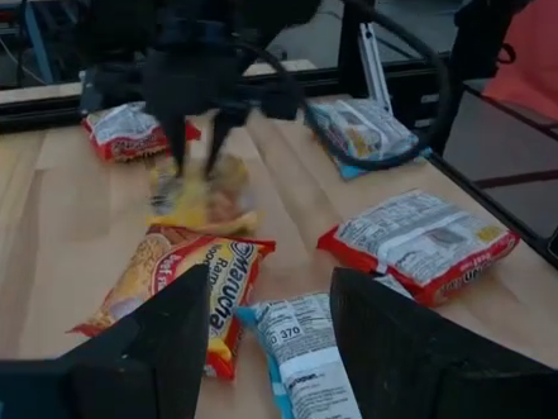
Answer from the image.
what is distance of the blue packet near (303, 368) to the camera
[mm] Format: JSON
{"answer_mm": 248}
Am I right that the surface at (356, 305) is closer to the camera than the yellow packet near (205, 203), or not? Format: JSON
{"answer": true}
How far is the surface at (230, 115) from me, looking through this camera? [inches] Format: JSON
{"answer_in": 13.8}
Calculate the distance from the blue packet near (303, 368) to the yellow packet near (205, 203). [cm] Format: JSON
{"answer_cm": 18.7}
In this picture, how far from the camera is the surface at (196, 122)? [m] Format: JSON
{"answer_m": 0.604}
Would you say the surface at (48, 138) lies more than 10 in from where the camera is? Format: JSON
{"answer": true}
